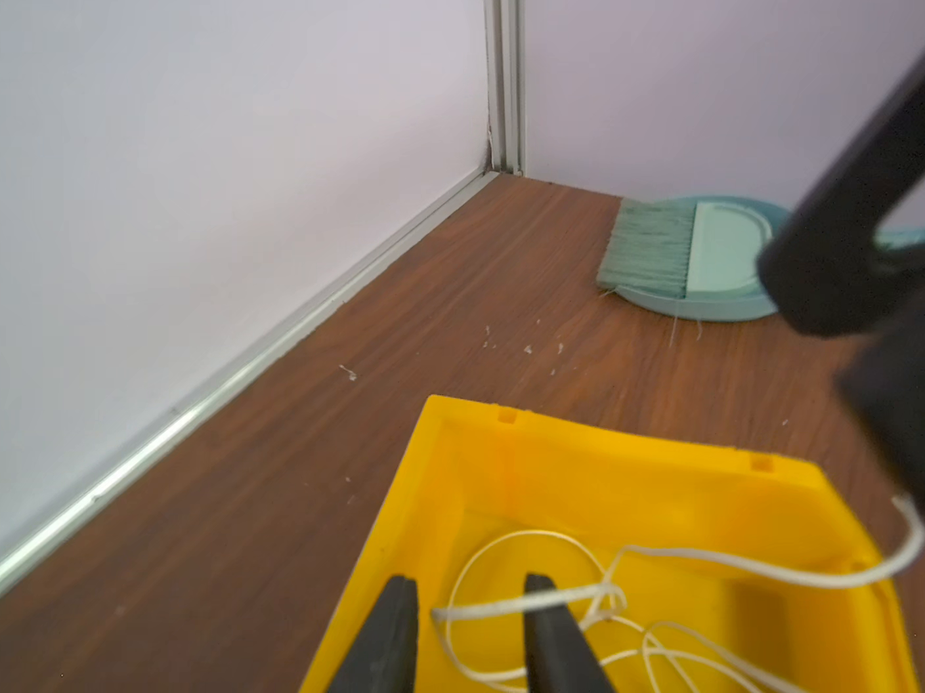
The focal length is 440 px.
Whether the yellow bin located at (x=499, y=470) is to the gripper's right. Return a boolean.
True
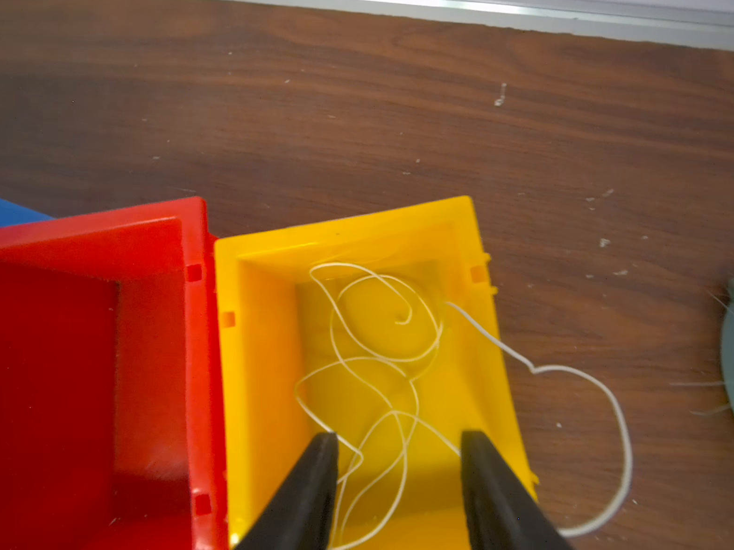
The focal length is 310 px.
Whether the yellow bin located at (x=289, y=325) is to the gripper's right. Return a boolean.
False
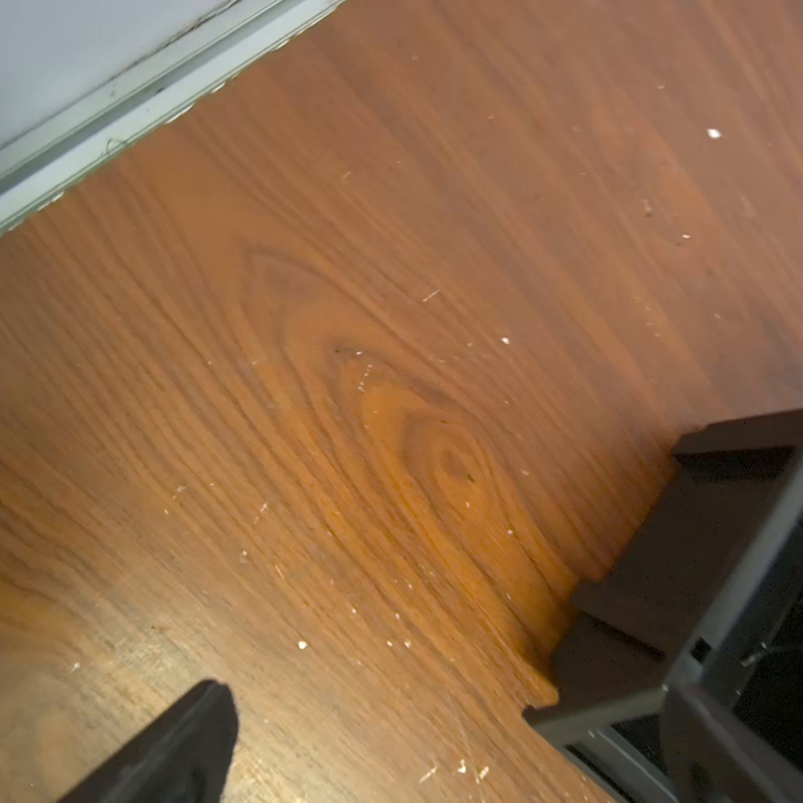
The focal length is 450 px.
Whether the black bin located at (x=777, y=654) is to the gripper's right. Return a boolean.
True
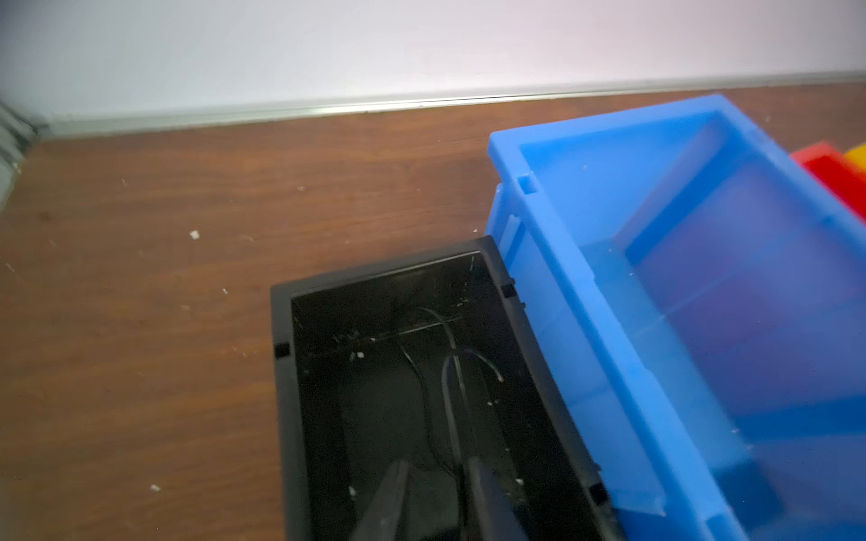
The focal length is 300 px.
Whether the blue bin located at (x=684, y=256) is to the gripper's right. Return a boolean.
True
